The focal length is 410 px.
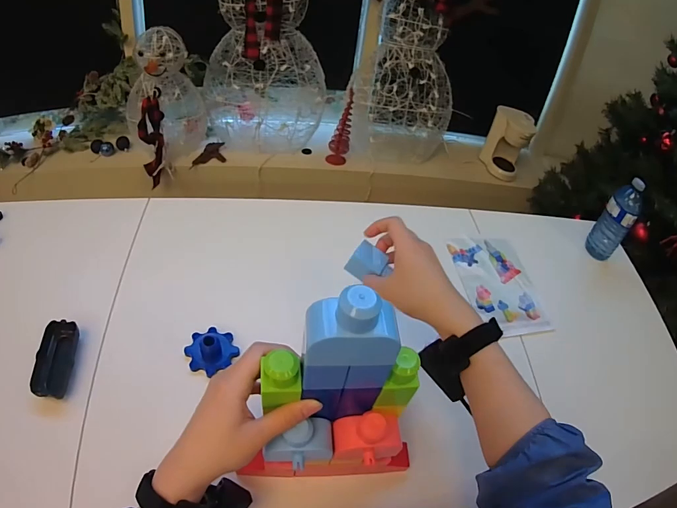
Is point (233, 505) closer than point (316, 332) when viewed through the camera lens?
No

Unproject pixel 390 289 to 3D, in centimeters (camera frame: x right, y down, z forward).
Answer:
(5.3, 3.6, 41.1)

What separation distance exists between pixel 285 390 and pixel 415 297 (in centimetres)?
16.0

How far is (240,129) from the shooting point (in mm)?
1329

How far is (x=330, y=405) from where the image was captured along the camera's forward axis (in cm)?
34.7

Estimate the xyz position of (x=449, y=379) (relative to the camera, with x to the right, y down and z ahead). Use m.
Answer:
(0.114, 0.126, 0.390)

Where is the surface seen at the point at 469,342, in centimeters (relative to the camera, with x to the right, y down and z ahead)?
(12.3, 8.2, 36.1)

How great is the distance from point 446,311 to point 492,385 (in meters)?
0.083

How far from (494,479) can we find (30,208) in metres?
0.823

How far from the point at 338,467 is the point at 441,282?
21.0 cm

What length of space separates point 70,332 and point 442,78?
1.343m

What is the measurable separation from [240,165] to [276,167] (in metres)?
0.124

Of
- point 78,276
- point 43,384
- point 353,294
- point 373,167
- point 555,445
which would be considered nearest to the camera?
point 353,294

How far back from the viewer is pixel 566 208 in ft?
3.597

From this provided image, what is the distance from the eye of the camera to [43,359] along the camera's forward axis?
16.09 inches

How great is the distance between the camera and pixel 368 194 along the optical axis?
1.456m

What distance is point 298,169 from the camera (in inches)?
55.35

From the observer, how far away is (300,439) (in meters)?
0.312

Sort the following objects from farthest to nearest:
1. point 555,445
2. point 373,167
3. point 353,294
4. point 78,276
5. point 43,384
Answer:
point 373,167, point 78,276, point 43,384, point 555,445, point 353,294

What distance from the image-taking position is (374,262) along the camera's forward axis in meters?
0.462

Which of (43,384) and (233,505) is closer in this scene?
(233,505)

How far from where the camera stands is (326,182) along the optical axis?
4.660 feet

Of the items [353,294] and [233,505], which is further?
[233,505]
